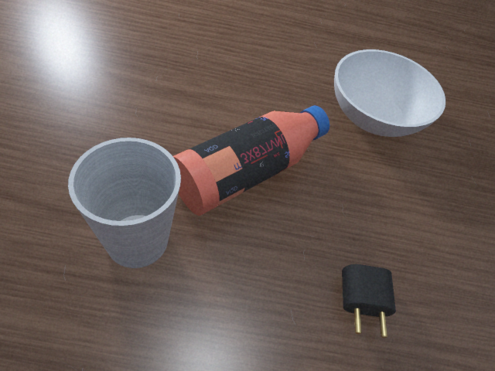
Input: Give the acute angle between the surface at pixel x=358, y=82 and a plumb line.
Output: Approx. 44 degrees
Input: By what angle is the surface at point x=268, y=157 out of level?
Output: Approx. 51 degrees
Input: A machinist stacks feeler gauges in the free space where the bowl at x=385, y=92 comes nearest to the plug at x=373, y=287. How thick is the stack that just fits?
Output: Approx. 5.5in
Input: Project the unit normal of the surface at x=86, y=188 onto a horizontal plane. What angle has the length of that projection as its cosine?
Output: Approx. 7 degrees
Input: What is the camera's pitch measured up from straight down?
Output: Approx. 36 degrees
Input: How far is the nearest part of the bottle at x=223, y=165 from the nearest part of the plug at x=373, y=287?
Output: Approx. 3.8in
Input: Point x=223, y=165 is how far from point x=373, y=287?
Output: Approx. 5.7in
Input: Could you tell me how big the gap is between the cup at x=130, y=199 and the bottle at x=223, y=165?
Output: Approx. 0.8in
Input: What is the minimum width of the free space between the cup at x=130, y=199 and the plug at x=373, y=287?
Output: Approx. 5.4in
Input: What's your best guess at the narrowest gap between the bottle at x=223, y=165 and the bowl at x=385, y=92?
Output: Approx. 1.2in
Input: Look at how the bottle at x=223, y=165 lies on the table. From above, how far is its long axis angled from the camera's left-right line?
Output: Approx. 37 degrees
